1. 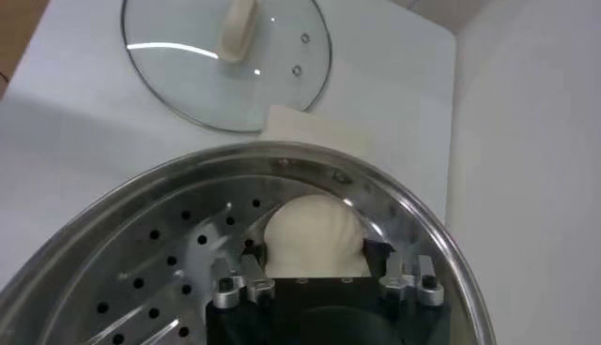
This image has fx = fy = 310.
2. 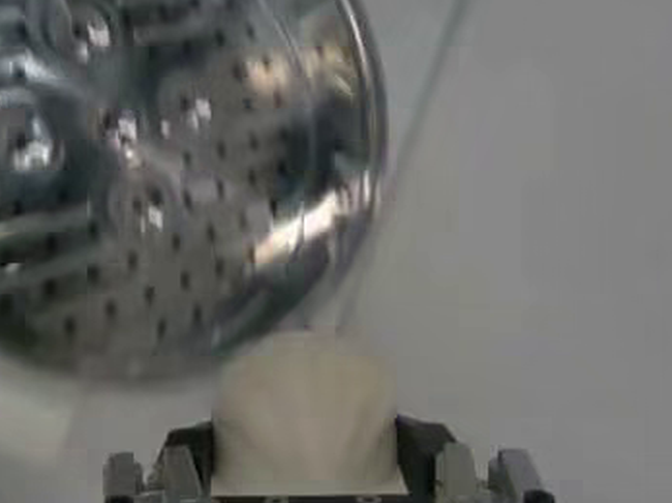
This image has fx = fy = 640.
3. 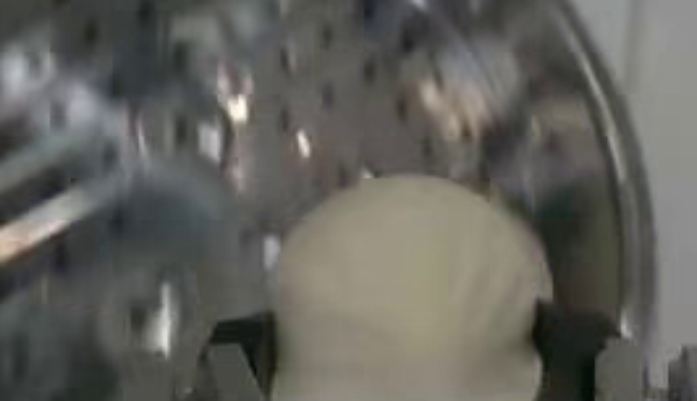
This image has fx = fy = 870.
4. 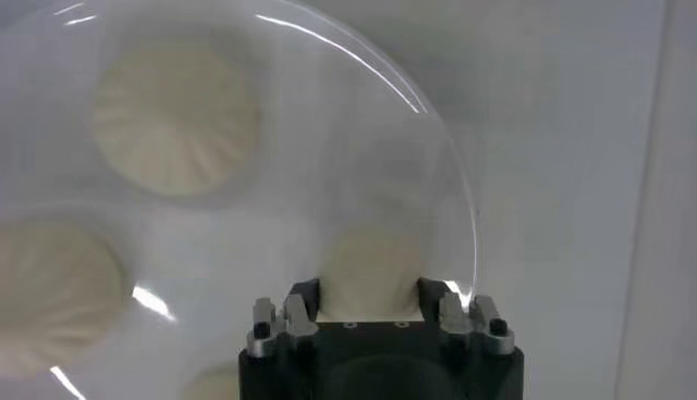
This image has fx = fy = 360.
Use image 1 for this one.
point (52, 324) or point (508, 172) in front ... Point (52, 324).
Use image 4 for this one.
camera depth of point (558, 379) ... 29 centimeters.
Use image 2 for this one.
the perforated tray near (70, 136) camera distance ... 35 centimeters.
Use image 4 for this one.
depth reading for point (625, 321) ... 30 centimeters.
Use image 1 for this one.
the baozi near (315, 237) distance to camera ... 21 centimeters.
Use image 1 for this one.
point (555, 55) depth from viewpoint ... 41 centimeters.
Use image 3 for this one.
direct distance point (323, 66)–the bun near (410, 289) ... 18 centimeters.
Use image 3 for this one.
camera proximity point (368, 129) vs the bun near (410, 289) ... The bun near (410, 289).
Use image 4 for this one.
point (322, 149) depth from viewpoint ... 25 centimeters.
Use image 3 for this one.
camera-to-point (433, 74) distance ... 39 centimeters.
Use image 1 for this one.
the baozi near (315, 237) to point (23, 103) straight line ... 37 centimeters.
